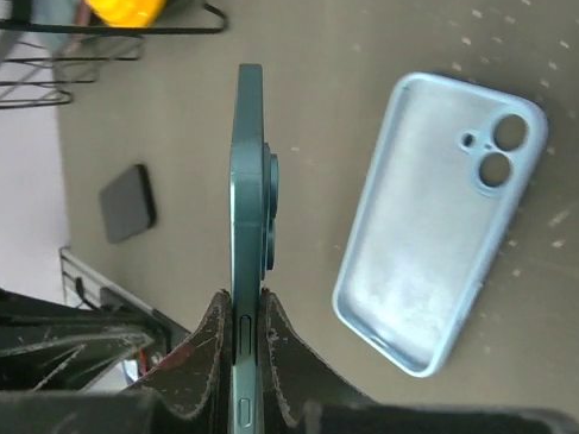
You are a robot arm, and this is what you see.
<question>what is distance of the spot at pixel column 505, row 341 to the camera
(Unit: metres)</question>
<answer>Roughly 0.228 m</answer>
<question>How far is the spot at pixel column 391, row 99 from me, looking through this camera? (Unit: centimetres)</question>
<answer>Roughly 25.0 cm</answer>
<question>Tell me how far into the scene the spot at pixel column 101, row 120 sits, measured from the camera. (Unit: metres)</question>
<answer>Roughly 0.572 m</answer>
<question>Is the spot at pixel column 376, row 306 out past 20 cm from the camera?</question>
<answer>Yep</answer>
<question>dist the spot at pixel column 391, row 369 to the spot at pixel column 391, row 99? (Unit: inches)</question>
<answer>Roughly 6.2 in</answer>
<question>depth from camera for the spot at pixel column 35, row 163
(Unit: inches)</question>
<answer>Roughly 29.1 in</answer>
